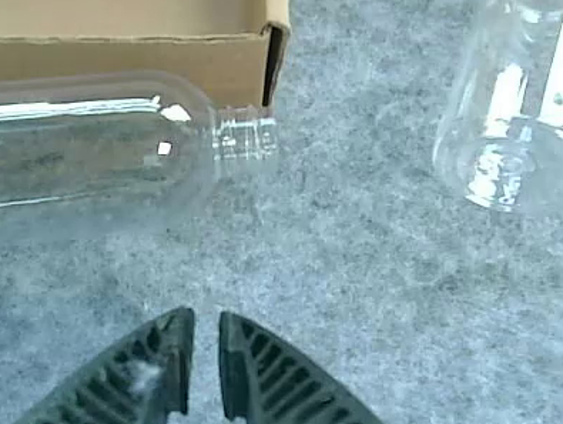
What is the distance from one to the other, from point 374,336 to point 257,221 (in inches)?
1.72

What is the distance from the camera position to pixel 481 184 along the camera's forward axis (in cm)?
18.9

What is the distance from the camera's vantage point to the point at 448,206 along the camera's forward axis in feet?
0.607

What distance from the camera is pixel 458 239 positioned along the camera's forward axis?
181 millimetres

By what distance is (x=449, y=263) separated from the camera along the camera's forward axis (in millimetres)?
177

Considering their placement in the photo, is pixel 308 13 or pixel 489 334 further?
pixel 308 13

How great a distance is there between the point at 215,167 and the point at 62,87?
4.3 cm

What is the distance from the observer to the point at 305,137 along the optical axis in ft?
0.628

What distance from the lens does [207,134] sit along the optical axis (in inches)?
6.32

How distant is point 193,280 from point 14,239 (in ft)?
0.162

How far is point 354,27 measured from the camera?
0.697 feet

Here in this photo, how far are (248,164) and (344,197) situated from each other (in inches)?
1.27

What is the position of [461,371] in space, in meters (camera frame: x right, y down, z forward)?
(0.045, 0.040, 0.165)

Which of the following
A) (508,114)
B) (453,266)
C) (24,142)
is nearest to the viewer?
(24,142)

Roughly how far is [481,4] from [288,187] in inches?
3.87

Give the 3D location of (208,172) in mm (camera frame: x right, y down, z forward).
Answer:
(-19, -10, 165)

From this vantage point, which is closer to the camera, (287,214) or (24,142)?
(24,142)

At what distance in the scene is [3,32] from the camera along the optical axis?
0.656ft

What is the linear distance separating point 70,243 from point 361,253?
7.9cm

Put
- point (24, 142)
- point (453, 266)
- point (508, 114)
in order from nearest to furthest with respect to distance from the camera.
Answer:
point (24, 142) < point (453, 266) < point (508, 114)

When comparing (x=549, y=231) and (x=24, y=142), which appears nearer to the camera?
(x=24, y=142)

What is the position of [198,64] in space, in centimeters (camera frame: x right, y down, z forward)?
(-2.1, -3.8, 16.3)

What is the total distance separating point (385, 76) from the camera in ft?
0.670
